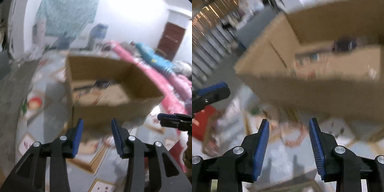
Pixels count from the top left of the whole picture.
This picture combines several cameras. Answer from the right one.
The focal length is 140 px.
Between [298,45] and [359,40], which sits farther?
[298,45]

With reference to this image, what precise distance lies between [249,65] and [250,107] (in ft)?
0.406

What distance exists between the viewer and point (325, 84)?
145 millimetres

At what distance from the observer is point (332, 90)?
15.0 centimetres

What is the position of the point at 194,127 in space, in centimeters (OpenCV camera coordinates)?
(-84.2, 29.9, 106.6)

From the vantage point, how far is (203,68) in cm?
218.5

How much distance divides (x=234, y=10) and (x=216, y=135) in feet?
8.955

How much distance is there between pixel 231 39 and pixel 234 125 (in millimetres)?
2538

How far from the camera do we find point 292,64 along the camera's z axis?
0.364m

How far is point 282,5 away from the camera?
5.842 ft

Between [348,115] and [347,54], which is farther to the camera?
[347,54]

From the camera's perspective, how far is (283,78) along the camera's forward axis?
0.175m

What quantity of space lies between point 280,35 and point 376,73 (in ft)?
0.778

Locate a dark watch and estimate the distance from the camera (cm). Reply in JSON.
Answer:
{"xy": [344, 44], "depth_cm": 28.5}

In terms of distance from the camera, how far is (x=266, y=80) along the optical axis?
20.3 centimetres

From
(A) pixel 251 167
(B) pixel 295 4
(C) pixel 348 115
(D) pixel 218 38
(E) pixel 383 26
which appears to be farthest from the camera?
(D) pixel 218 38

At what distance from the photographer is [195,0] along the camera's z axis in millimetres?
1814

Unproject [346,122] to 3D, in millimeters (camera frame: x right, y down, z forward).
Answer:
(91, 42, 209)
